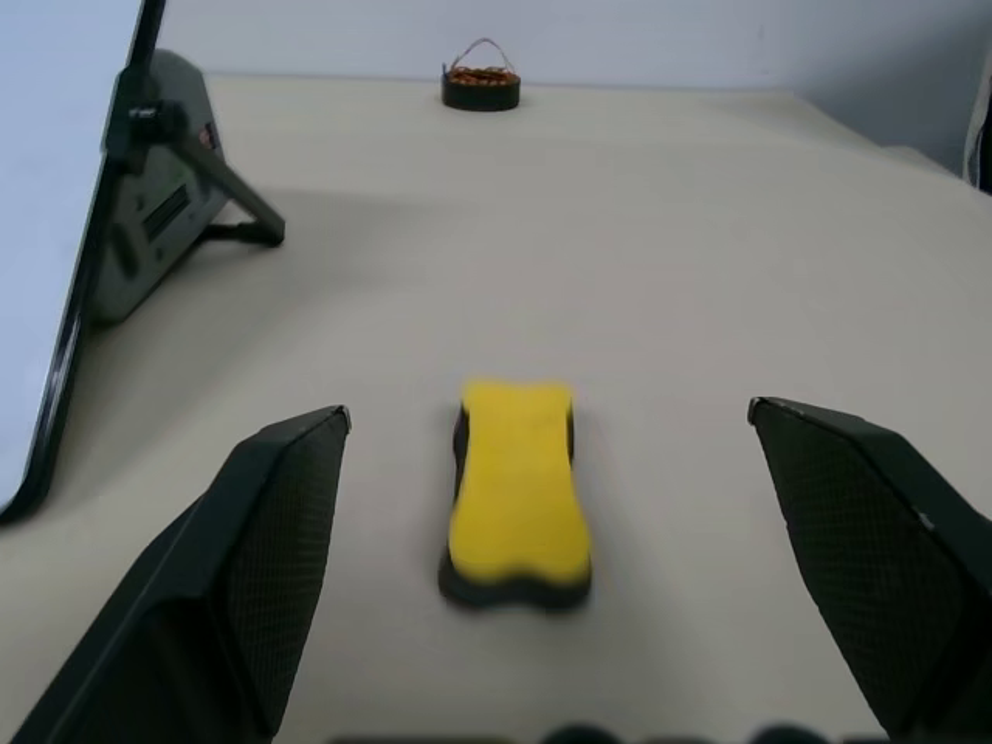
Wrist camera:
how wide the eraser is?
33 mm
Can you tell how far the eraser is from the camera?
165 mm
